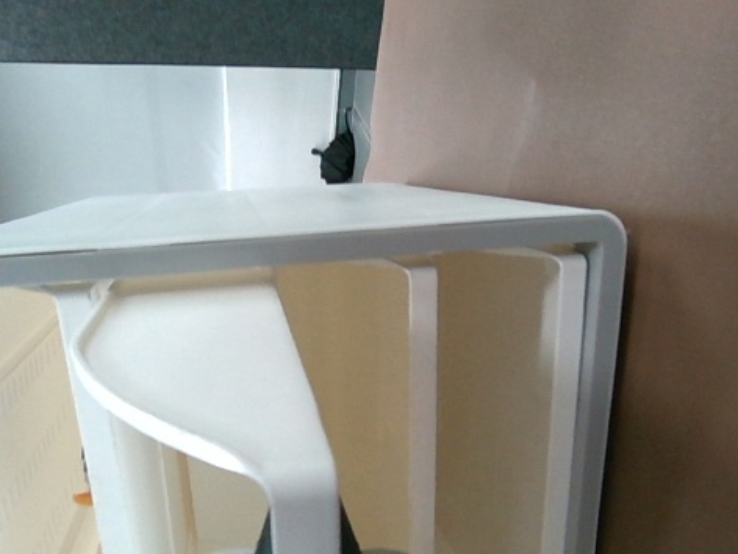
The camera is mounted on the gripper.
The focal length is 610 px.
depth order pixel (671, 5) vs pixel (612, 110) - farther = Pixel (612, 110).
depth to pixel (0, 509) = 0.27 meters.
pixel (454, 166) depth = 0.46 meters.
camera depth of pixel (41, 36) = 2.40 meters.
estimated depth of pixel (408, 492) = 0.27 meters.
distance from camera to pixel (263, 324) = 0.19 meters.
